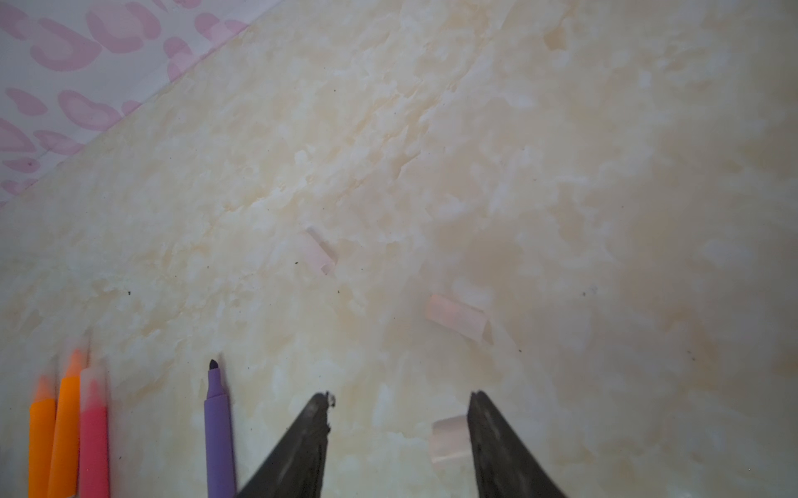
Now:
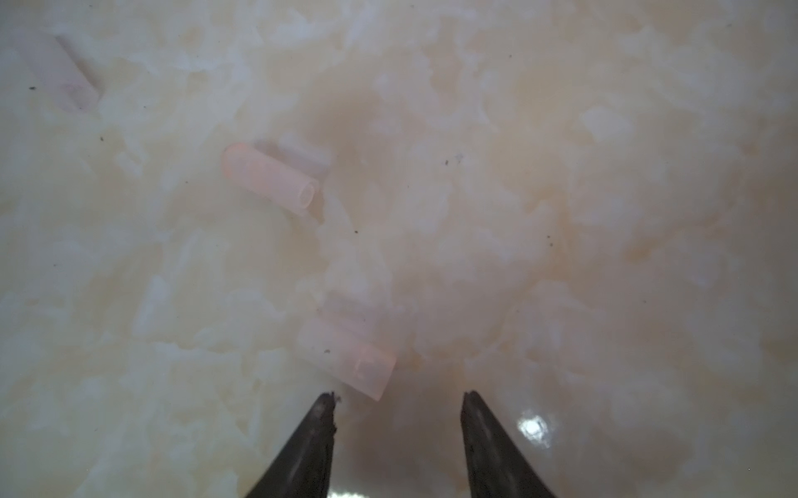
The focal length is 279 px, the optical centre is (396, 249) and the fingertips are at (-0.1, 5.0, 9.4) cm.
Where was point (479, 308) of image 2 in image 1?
[635, 413]
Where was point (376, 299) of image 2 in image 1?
[544, 403]
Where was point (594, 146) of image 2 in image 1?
[716, 272]
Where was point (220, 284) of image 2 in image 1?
[426, 390]
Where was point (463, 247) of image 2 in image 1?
[611, 361]
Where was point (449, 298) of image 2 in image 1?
[607, 404]
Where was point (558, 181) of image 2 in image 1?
[689, 304]
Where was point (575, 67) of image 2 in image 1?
[684, 209]
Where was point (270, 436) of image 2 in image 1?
out of view
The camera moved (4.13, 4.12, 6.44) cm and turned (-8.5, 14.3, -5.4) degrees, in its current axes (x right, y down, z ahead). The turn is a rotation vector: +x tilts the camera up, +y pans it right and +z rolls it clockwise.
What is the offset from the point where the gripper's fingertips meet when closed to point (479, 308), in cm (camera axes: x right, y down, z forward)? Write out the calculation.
Same point in image 1: (635, 413)
Lens distortion: small, but non-square pixels can throw off triangulation
Estimated depth ≈ 11.0 cm
Right of the camera = (x − centre x) × depth ÷ focal length = (479 − 396) × 11.0 ÷ 279 = 3.3 cm
Down from the camera = (y − centre y) × depth ÷ focal length = (308 − 249) × 11.0 ÷ 279 = 2.3 cm
Offset = (right, down, depth) − fingertips = (3.3, 2.3, 11.0) − (-0.1, 5.0, 9.4) = (3.4, -2.7, 1.6) cm
Between the fingers? no
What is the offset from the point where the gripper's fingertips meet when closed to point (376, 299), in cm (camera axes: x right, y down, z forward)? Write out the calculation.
Same point in image 1: (544, 403)
Lens distortion: small
Without the rotation = (544, 403) rotated by (8.5, -14.3, 5.4) degrees = (447, 351)
Shift in x = 447 − 376 = 71 px
Pixels from centre = 447 − 396 = 51 px
Depth = (focal length × move right − pixels from centre × move ahead) ÷ shift = (279 × 4.13 − 51 × 6.44) ÷ 71 = (1152.27 − 328.44) ÷ 71 = 823.83 ÷ 71 = 11.6 cm
Right of the camera ≈ -0.8 cm
Down from the camera ≈ 1.9 cm
Offset = (right, down, depth) − fingertips = (-0.8, 1.9, 11.6) − (-0.1, 5.0, 9.4) = (-0.7, -3.1, 2.2) cm
Between the fingers? no
